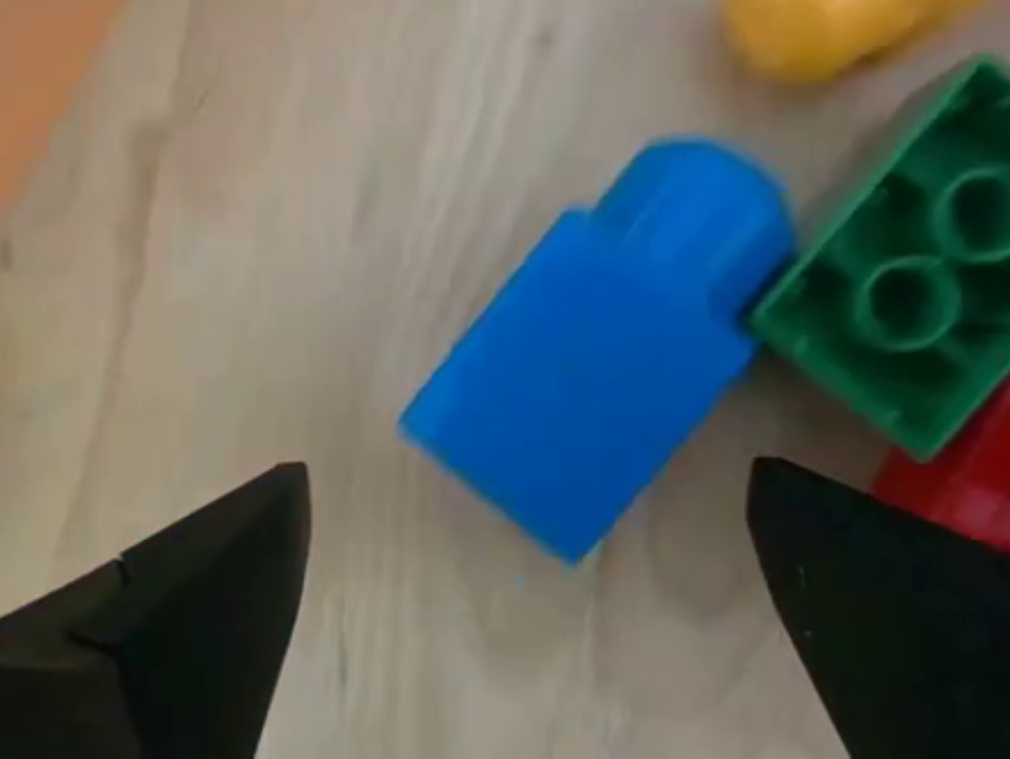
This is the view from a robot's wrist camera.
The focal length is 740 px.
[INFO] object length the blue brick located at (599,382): 2.5 inches
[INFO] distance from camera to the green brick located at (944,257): 4.1 inches
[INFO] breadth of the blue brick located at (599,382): 1.3 inches
